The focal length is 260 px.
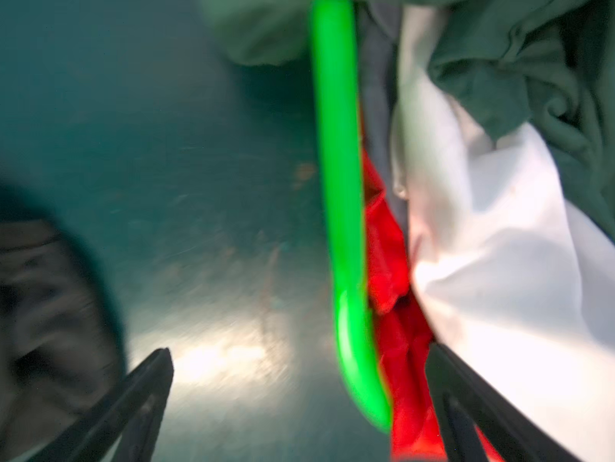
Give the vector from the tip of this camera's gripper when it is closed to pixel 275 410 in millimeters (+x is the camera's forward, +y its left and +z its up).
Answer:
(132, 21, -98)

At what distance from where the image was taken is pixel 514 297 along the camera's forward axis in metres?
0.134

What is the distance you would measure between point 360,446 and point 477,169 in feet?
0.794

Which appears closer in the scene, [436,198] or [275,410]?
[436,198]

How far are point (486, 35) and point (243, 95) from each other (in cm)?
14.6

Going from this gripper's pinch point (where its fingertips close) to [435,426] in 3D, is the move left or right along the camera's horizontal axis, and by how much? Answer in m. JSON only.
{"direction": "right", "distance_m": 0.067}

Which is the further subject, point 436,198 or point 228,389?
point 228,389

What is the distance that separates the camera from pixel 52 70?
16.3cm

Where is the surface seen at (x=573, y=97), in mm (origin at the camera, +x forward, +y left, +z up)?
(139, -133, 63)

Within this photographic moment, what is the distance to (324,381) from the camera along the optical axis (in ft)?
0.761

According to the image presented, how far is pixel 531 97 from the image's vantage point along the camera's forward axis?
140 millimetres

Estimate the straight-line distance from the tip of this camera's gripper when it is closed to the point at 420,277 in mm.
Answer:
88

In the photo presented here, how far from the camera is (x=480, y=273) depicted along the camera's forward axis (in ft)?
0.452

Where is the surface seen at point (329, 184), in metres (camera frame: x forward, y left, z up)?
(0.122, -0.010, 0.021)

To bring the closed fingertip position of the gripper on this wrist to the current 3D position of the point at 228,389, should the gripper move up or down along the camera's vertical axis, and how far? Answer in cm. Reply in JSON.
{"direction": "down", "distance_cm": 7.8}

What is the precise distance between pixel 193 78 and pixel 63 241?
0.150m

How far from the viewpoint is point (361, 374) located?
0.130m

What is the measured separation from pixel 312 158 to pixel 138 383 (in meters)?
0.170

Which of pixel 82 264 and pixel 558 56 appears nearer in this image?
pixel 558 56

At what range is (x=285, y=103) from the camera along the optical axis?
7.63 inches

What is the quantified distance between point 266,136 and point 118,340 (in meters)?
0.192

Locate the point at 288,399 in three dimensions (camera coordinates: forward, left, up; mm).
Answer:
(229, 17, -136)

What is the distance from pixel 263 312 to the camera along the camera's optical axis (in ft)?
0.703

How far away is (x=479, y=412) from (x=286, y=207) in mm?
158

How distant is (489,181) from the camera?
5.38 inches
